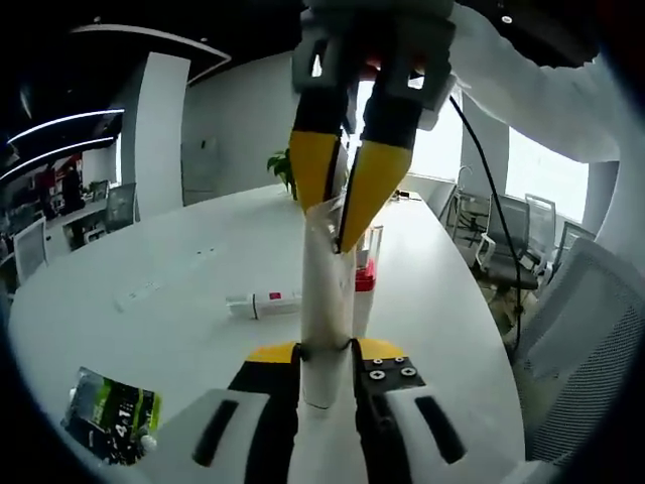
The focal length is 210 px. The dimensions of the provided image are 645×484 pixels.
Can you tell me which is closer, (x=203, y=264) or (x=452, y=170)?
(x=203, y=264)

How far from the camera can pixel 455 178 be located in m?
1.98

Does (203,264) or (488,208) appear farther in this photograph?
(488,208)

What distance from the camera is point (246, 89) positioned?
7.586ft

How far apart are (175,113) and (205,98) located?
1.01 meters

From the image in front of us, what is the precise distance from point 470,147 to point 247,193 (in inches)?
87.48

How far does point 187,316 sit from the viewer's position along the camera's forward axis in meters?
0.24

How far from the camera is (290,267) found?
40.4 centimetres

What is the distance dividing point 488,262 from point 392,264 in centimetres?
128.9

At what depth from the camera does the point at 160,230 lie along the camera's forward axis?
0.56 metres

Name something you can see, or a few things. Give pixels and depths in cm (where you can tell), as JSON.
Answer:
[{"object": "red band", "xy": [364, 272]}, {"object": "white round table", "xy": [181, 272], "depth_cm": 34.5}, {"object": "pink label", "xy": [274, 296], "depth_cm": 26.8}]

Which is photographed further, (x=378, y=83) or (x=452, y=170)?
(x=452, y=170)

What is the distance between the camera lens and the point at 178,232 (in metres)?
0.55

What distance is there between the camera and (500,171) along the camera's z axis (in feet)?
5.51

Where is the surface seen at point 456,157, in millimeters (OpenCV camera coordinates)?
(1430, -921, 1897)

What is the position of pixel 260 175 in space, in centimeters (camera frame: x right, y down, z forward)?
(-89.6, -87.9, 267.3)

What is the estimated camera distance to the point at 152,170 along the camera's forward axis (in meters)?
1.83

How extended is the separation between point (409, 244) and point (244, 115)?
2.95 m
